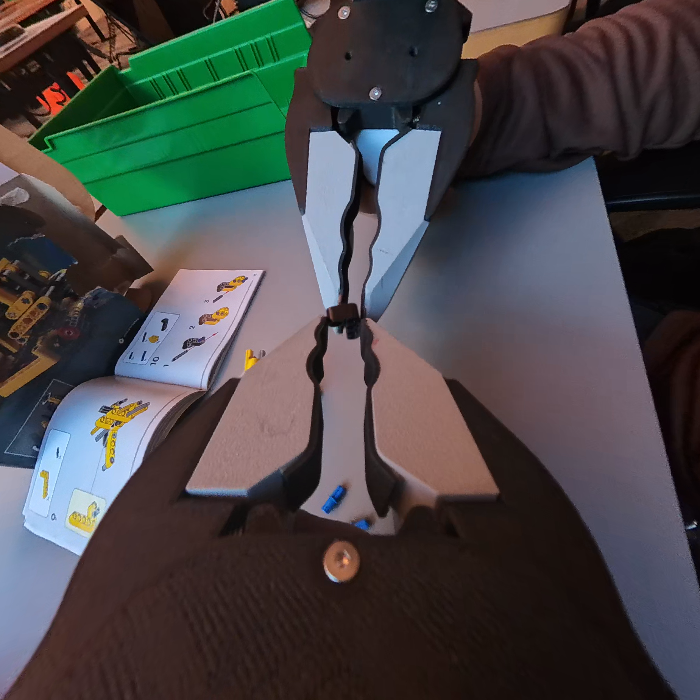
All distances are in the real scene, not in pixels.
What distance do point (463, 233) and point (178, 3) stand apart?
3.055ft

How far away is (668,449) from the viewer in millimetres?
215

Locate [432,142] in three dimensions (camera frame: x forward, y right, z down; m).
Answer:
(0.143, 0.039, -0.097)

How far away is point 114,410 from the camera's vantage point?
20.7 cm

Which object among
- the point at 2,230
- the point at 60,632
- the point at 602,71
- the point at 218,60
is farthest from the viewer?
the point at 218,60

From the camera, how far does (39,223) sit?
8.34 inches

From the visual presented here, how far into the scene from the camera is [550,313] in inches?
7.69

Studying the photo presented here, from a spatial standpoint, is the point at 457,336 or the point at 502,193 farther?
the point at 502,193

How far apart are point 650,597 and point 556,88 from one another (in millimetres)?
310

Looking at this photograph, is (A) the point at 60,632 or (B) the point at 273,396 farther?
(B) the point at 273,396

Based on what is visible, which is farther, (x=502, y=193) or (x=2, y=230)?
(x=502, y=193)

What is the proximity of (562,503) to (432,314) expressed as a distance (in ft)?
0.540

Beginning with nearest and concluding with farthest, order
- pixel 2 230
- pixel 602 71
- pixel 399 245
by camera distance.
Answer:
pixel 399 245 → pixel 2 230 → pixel 602 71

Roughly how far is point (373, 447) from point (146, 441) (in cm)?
17.7

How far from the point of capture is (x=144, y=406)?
0.205 meters

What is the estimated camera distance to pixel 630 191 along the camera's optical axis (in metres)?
0.283

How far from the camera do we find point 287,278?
0.270 metres

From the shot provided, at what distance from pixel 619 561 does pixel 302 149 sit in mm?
239

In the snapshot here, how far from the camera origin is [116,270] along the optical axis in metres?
0.289

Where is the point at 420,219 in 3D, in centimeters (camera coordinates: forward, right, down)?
(14.5, 3.3, -6.2)

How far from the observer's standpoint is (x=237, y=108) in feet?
0.924

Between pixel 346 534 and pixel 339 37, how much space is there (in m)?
0.246

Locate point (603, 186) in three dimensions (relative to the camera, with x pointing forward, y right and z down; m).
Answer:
(0.293, 0.241, -0.154)
